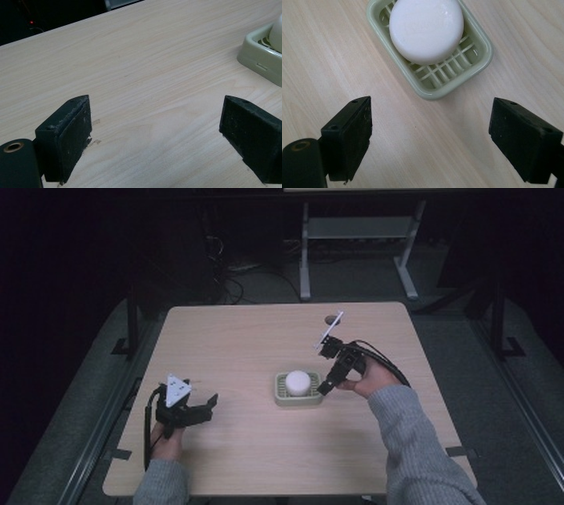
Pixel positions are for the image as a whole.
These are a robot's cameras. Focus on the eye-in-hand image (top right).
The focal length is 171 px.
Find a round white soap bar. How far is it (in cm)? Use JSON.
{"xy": [426, 27], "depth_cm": 14.4}
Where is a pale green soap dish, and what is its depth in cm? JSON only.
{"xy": [448, 83], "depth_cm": 16.1}
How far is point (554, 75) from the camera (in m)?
0.179
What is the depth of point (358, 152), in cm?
7.8
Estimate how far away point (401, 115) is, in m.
0.198
